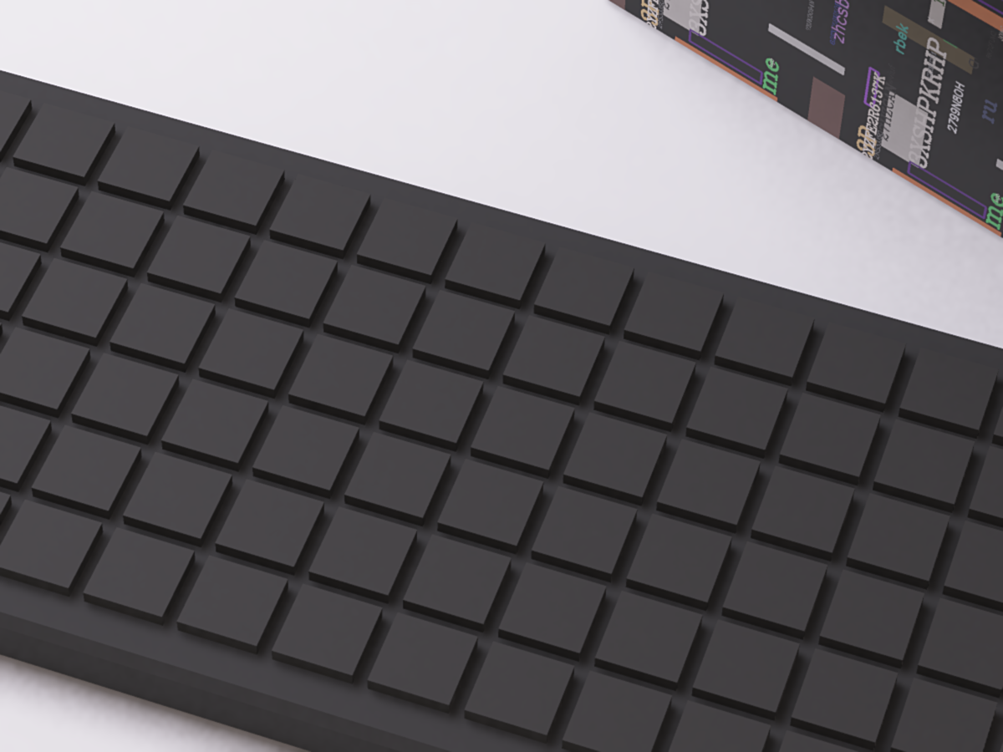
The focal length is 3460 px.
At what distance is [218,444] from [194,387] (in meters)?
0.015

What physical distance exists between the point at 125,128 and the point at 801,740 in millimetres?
201

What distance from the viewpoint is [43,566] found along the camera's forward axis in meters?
0.653

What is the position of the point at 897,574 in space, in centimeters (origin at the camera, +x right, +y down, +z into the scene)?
(7.5, 3.8, 65.7)

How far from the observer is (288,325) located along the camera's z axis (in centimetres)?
69.4

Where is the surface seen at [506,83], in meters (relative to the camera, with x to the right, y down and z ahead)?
(0.001, -0.064, 0.754)

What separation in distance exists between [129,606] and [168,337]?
64 millimetres

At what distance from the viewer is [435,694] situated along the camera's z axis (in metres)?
0.638

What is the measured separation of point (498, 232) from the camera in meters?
0.706

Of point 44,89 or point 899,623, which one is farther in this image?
point 44,89

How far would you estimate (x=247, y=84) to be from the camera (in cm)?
75.3

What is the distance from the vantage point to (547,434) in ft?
2.214

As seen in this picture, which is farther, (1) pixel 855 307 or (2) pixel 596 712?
(1) pixel 855 307

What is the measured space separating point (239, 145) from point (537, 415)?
0.095 metres

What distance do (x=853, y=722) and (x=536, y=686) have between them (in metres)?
0.059

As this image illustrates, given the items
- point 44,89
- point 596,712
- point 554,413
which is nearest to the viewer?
point 596,712

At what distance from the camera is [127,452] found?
67.0 cm

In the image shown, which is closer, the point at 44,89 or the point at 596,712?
the point at 596,712

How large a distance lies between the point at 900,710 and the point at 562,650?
64mm

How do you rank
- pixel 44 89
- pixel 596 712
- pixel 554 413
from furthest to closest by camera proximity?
pixel 44 89 > pixel 554 413 > pixel 596 712

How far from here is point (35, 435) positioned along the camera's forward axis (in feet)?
2.205

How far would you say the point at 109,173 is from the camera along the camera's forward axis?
714 mm

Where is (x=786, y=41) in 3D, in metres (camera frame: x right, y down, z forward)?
(0.060, -0.071, 0.736)
